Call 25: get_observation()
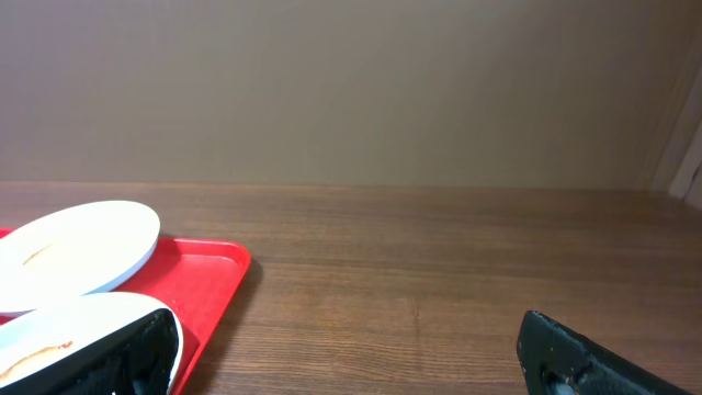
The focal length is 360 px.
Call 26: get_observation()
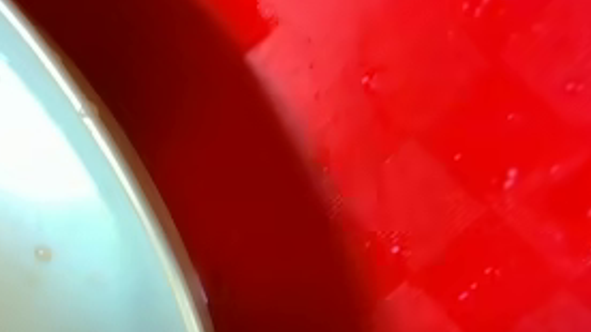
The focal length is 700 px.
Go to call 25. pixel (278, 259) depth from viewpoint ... 431 millimetres
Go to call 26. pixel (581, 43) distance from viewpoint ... 79 millimetres
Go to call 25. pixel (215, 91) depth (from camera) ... 566 millimetres
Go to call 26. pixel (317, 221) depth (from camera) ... 89 millimetres
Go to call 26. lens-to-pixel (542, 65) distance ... 80 millimetres
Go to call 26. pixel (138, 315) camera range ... 92 millimetres
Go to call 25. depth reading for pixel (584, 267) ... 417 millimetres
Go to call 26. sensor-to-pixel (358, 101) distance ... 85 millimetres
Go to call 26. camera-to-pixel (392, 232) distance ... 87 millimetres
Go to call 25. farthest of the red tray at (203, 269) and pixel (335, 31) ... Pixel (335, 31)
